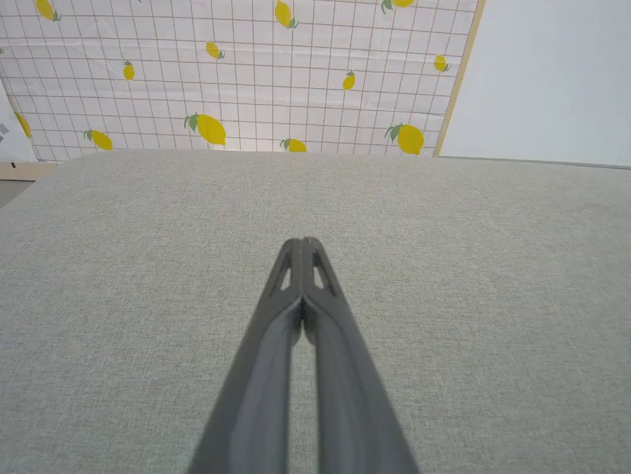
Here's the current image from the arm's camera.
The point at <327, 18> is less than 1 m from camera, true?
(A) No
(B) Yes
B
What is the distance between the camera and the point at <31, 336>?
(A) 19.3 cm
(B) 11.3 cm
A
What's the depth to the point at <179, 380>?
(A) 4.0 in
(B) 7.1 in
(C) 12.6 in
B
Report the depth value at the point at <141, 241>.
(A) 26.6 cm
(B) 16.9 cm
A
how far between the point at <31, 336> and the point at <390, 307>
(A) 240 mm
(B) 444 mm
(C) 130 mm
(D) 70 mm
A
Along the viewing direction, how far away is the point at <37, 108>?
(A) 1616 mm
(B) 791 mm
B
